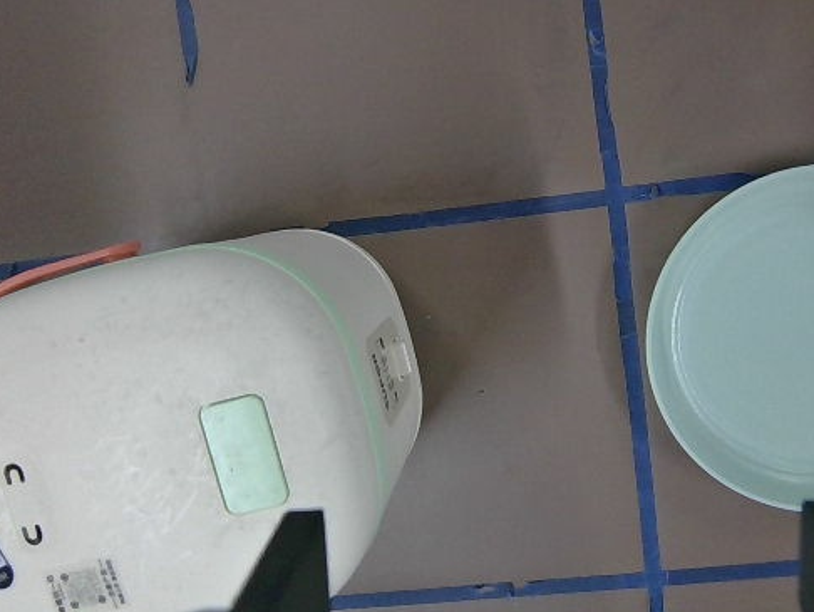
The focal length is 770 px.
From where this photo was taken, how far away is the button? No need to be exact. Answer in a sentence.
The camera sees the button at a depth of 300 millimeters.
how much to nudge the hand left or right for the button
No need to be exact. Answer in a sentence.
The left/right displacement of the button relative to the tool tip is 112 millimeters to the left.
